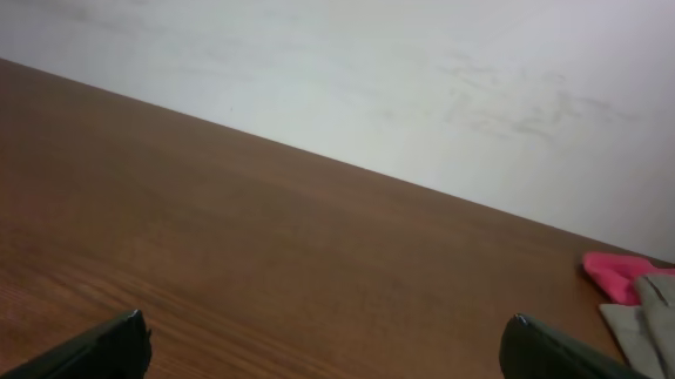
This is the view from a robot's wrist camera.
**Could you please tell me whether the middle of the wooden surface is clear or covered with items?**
The middle of the wooden surface is clear.

**depth of the khaki cloth at (669, 332)**
37.8cm

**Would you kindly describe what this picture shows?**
The picture shows a brown wooden surface against a pale wall, with pinkish-red and greyish-khaki cloth at the right edge and two black gripper fingers at the bottom.

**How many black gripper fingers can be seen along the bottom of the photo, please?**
Two gripper fingers.

**Tell me the distance from the viewpoint to pixel (471, 257).**
47.3cm

